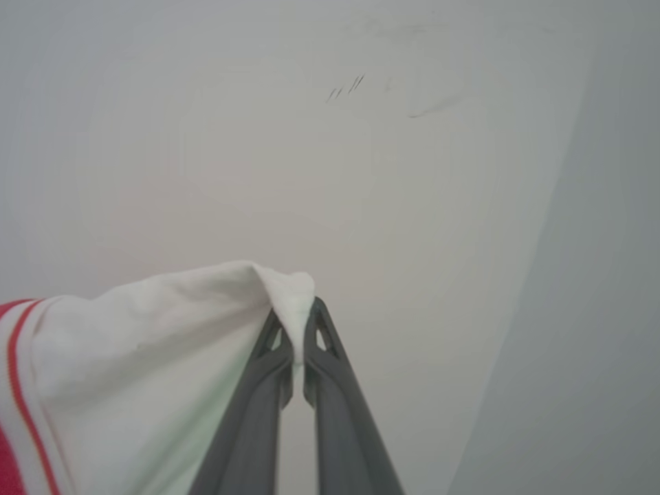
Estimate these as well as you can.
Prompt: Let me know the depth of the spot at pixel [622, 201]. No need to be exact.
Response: Around 0.37 metres

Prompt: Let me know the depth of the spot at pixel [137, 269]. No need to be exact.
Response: Around 0.34 metres

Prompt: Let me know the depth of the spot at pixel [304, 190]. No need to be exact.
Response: Around 0.34 metres

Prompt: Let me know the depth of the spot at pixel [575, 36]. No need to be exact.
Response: Around 0.35 metres

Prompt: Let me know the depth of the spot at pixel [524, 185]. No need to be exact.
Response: Around 0.36 metres

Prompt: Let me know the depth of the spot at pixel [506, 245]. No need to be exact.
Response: Around 0.37 metres

